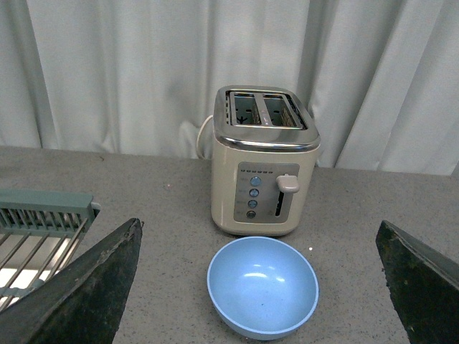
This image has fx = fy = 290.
fingertip distance (the blue bowl at pixel <263, 287>) (cm) = 33.0
